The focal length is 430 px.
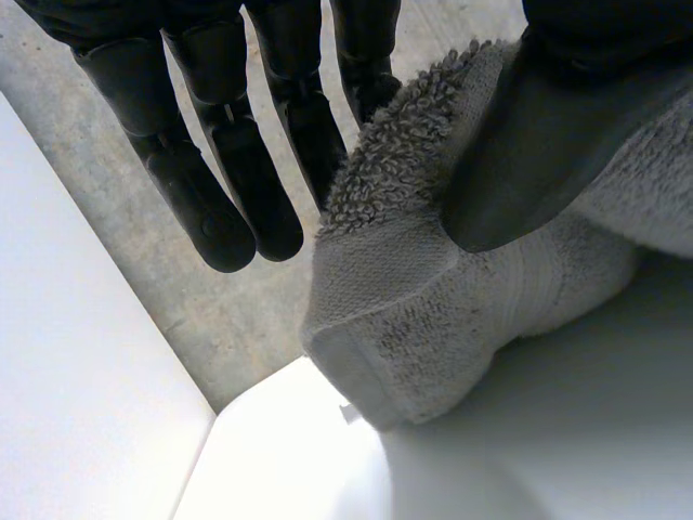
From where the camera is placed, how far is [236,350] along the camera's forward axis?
24.17 inches

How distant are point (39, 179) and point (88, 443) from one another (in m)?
0.336

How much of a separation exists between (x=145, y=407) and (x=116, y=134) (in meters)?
0.363

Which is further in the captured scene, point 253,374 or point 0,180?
point 253,374

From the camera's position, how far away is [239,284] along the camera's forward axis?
23.91 inches

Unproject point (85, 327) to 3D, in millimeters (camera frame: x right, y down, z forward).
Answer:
(-278, 68, 447)

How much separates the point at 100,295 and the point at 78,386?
138 millimetres

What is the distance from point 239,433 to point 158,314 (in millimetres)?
217

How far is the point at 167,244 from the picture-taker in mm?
592

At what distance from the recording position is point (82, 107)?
565mm

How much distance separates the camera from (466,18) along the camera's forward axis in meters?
0.615

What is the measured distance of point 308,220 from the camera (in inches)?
24.08

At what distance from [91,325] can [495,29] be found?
2.184 feet

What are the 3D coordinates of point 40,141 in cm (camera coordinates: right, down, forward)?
(-40.8, -16.2, 55.9)

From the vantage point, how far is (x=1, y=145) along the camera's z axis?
0.482m

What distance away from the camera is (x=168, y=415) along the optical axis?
1.631ft

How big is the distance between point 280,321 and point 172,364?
0.156 m

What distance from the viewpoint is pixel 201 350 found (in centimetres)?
60.8

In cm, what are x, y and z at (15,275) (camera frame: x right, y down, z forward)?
(-31.3, 1.1, 39.7)

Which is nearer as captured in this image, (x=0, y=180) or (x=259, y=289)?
(x=0, y=180)

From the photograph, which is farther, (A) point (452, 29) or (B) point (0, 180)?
(A) point (452, 29)
